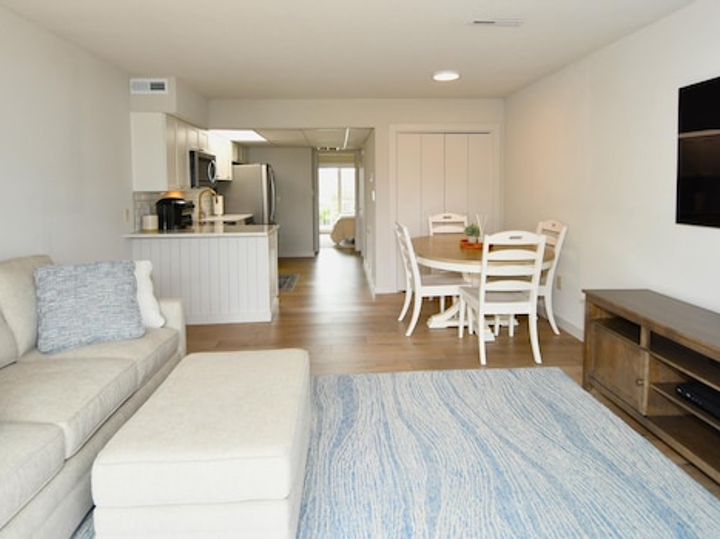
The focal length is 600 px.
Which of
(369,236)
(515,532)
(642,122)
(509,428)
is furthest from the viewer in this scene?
(369,236)

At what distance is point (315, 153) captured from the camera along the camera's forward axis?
10.7 meters

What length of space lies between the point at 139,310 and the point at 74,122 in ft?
5.49

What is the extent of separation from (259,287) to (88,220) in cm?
158

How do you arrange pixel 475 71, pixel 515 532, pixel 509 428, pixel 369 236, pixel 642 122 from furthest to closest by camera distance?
pixel 369 236, pixel 475 71, pixel 642 122, pixel 509 428, pixel 515 532

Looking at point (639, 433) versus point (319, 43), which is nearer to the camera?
point (639, 433)

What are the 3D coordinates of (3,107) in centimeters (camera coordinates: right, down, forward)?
(-187, -85, 324)

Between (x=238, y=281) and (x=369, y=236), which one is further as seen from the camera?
(x=369, y=236)

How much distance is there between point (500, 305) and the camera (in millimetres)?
4087

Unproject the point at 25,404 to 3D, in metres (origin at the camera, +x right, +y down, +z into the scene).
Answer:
(-1.15, 0.46, 2.11)

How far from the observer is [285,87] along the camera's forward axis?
221 inches

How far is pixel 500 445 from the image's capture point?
271 centimetres

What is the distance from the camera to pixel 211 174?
6945 mm

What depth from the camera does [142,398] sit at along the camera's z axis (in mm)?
2795

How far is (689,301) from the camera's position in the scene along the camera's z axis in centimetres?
306

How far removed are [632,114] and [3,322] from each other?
142 inches

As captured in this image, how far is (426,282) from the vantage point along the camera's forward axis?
16.1ft

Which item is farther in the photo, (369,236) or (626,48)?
(369,236)

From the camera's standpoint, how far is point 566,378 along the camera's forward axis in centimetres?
367

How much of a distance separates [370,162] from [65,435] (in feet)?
19.6

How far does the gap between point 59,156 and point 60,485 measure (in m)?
2.53

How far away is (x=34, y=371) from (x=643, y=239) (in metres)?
3.27

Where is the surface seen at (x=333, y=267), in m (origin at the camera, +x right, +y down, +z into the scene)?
(-0.40, -0.03, 9.23)
